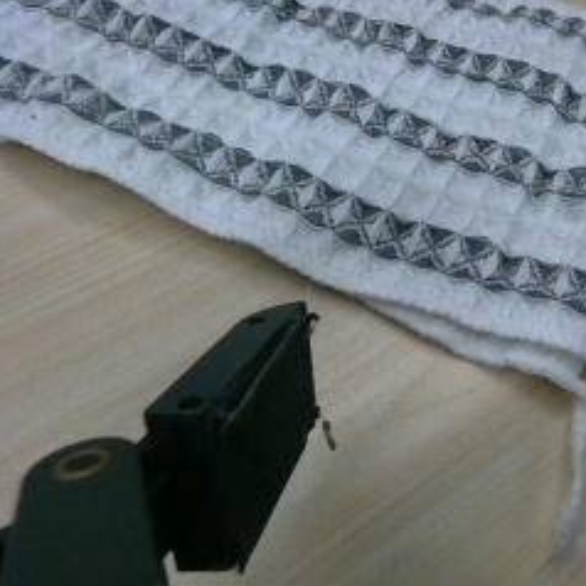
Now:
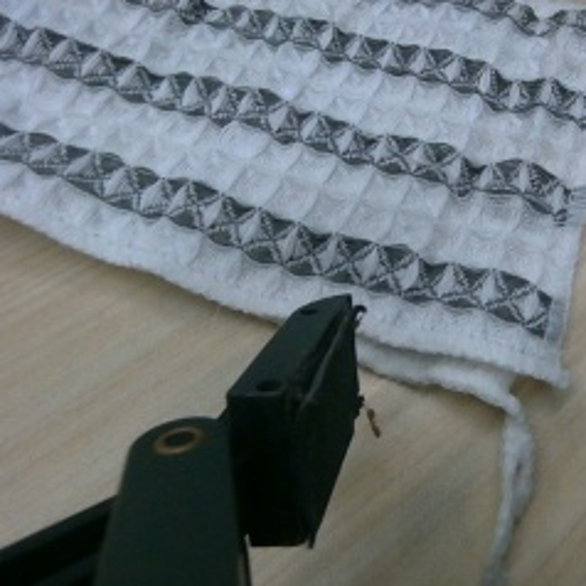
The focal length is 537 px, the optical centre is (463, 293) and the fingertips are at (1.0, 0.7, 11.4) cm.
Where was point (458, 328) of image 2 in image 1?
[535, 316]
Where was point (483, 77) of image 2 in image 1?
[557, 89]
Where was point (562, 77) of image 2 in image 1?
out of view
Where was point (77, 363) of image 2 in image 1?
[177, 324]
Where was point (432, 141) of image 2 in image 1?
[509, 144]
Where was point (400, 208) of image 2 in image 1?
[480, 203]
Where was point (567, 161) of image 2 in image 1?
out of view
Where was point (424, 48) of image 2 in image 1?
[502, 58]
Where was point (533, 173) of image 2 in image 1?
out of view
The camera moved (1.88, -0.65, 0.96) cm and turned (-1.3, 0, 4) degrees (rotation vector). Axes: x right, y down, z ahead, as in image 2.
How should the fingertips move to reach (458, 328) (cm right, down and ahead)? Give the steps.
Same point in image 1: (535, 316)
Lens distortion: small
Without the rotation = (535, 316) rotated by (1.3, 0, -4) degrees = (536, 299)
Disparity in x = 536 − 458 = 78 px
Pixels from centre = 536 − 463 = 73 px
Depth = (focal length × move right − pixels from centre × move ahead) / disparity = (537 × 1.88 − 73 × 0.96) / 78 = (1009.56 − 70.08) / 78 = 939.48 / 78 = 12.0 cm
Right of the camera = (x − centre x) × depth / focal length = (458 − 463) × 12.0 / 537 = -0.1 cm
Down from the camera = (y − centre y) × depth / focal length = (328 − 293) × 12.0 / 537 = 0.8 cm
Offset = (right, down, depth) − fingertips = (-0.1, 0.8, 12.0) − (1.0, 0.7, 11.4) = (-1.1, 0.1, 0.6) cm
Is that point where the fingertips would close? maybe
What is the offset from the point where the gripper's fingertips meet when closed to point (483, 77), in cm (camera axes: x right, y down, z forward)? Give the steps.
Same point in image 1: (557, 89)
Lens distortion: small
Without the rotation = (557, 89) rotated by (1.3, 0, -4) degrees = (543, 69)
Disparity in x = 543 − 483 = 60 px
Pixels from centre = 543 − 463 = 80 px
Depth = (focal length × move right − pixels from centre × move ahead) / disparity = (537 × 1.88 − 80 × 0.96) / 60 = (1009.56 − 76.8) / 60 = 932.76 / 60 = 15.5 cm
Right of the camera = (x − centre x) × depth / focal length = (483 − 463) × 15.5 / 537 = 0.6 cm
Down from the camera = (y − centre y) × depth / focal length = (77 − 293) × 15.5 / 537 = -6.2 cm
Offset = (right, down, depth) − fingertips = (0.6, -6.2, 15.5) − (1.0, 0.7, 11.4) = (-0.4, -6.9, 4.1) cm
Is that point where the fingertips would close? no
